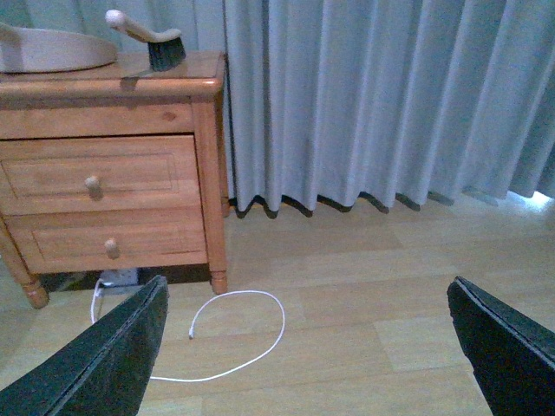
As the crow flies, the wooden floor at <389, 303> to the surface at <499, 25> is 73.6 centimetres.
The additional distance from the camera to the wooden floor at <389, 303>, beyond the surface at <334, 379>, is 18.1 centimetres.
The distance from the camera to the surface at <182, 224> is 71.2 centimetres.
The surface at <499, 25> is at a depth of 83.9 centimetres.
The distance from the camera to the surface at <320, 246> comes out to 106.0 centimetres.
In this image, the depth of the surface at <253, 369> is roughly 69.1 centimetres.
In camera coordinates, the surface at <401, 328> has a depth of 79.1 centimetres.
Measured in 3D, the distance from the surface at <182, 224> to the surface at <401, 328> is 54.6 centimetres.
